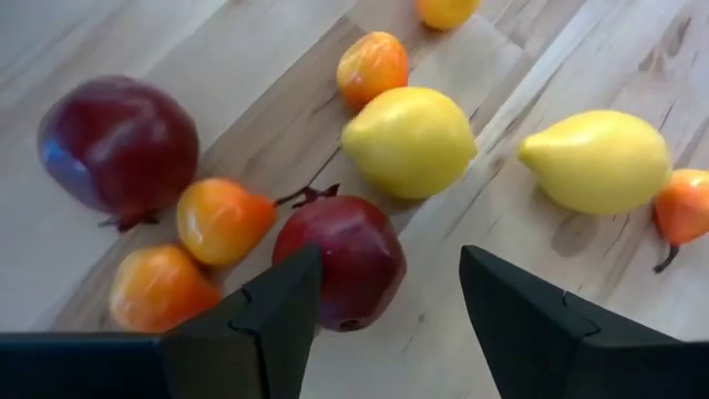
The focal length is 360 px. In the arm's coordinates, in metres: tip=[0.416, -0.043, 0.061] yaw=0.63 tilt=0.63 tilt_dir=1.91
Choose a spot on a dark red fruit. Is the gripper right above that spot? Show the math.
Dark red fruit: at (345, 261)
Spot straight below the gripper: (385, 266)
Error right in the image ≈ -0.012 m
Error up in the image ≈ 0.002 m
Image right, in the arm's axes = (cos(yaw), sin(yaw)) = (cos(0.63), sin(0.63)) = (0.808, 0.589)
Image up, in the arm's axes = (-sin(yaw), cos(yaw)) = (-0.589, 0.808)
Move = error right · image right + error up · image up = -0.012 · (0.808, 0.589) + 0.002 · (-0.589, 0.808) = (-0.011, -0.005) m
Goal = tip + move = (0.416, -0.043) + (-0.011, -0.005) = (0.405, -0.048) m
Distance to move = √((-0.011)² + (-0.005)²) = 0.012 m
Lined up (within 0.02 m)? 0.012 < 0.02, so yes
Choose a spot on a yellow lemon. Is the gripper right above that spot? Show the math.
Yellow lemon: at (409, 141)
Spot straight below the gripper: (385, 266)
Error right in the image ≈ 0.010 m
Error up in the image ≈ 0.045 m
Image right, in the arm's axes = (cos(yaw), sin(yaw)) = (cos(0.63), sin(0.63)) = (0.808, 0.589)
Image up, in the arm's axes = (-sin(yaw), cos(yaw)) = (-0.589, 0.808)
Move = error right · image right + error up · image up = 0.010 · (0.808, 0.589) + 0.045 · (-0.589, 0.808) = (-0.018, 0.042) m
Goal = tip + move = (0.416, -0.043) + (-0.018, 0.042) = (0.398, -0.001) m
Distance to move = √((-0.018)² + 0.042²) = 0.046 m
Lined up (within 0.02 m)? 0.046 ≥ 0.02, so no
